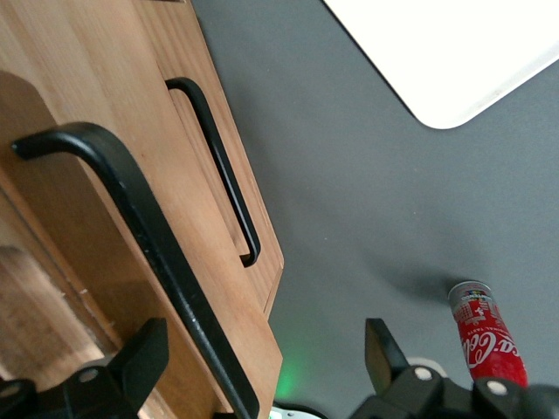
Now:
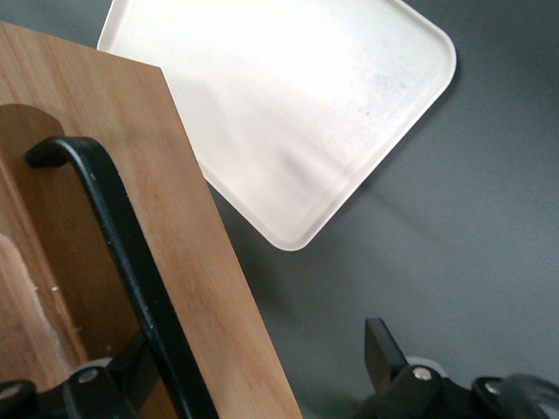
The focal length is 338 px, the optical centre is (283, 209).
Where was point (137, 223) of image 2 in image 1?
moved
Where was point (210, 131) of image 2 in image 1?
out of view
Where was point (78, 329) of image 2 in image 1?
moved
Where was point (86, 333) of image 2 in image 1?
moved
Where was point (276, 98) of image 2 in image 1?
out of view
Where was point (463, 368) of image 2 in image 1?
out of view
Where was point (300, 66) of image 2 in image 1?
out of view
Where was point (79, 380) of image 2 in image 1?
on the gripper
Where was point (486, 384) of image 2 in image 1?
on the gripper
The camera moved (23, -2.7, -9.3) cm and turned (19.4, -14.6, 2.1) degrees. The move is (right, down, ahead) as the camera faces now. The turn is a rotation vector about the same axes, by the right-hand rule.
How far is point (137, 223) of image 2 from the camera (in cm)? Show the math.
Match in image 1: it moved, so can't triangulate
Estimated depth ≈ 12.3 cm
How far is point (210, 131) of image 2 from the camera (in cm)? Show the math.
Match in image 1: out of view, so can't triangulate
Estimated depth ≈ 41.2 cm
